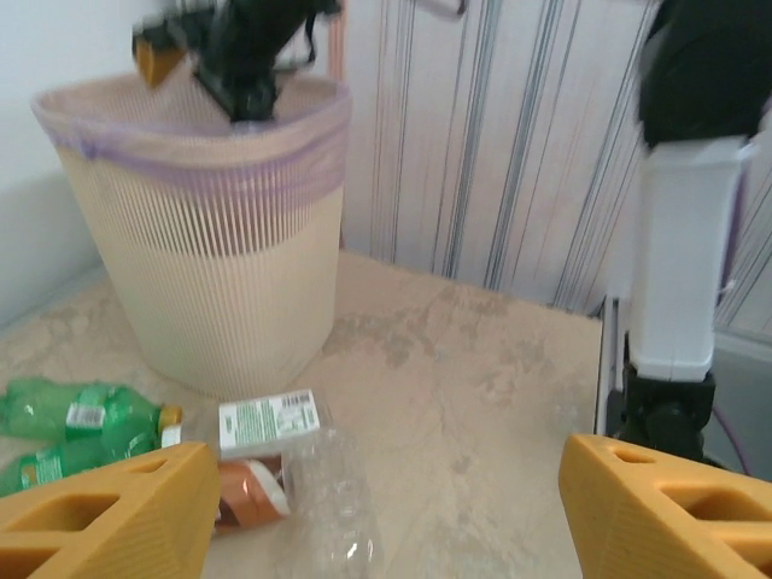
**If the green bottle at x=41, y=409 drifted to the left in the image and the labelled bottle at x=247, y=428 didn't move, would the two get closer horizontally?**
No

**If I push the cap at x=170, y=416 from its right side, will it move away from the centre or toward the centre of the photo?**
Away from the centre

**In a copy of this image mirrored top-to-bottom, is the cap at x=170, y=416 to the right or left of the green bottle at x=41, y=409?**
Right

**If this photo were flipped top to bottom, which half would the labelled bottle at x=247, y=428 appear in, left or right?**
Left

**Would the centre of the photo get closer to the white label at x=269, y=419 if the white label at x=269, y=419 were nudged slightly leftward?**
No

